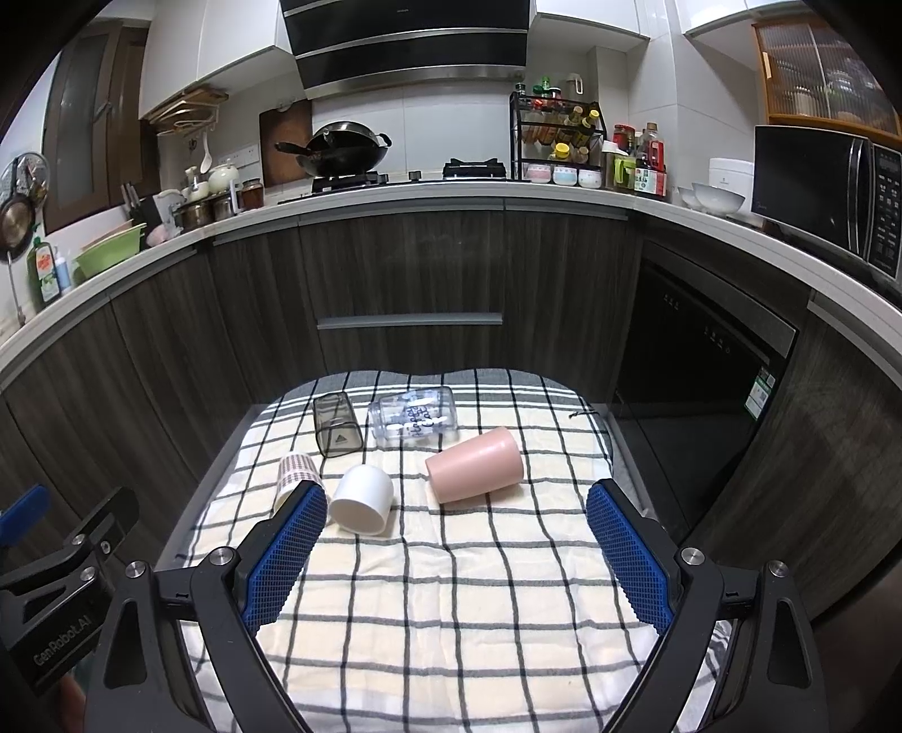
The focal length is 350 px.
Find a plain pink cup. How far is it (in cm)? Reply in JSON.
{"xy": [483, 464], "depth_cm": 39.1}
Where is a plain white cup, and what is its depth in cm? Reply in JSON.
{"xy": [361, 499], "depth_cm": 34.3}
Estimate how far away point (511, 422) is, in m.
0.536
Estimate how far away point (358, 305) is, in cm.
100.3
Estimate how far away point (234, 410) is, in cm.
111.5
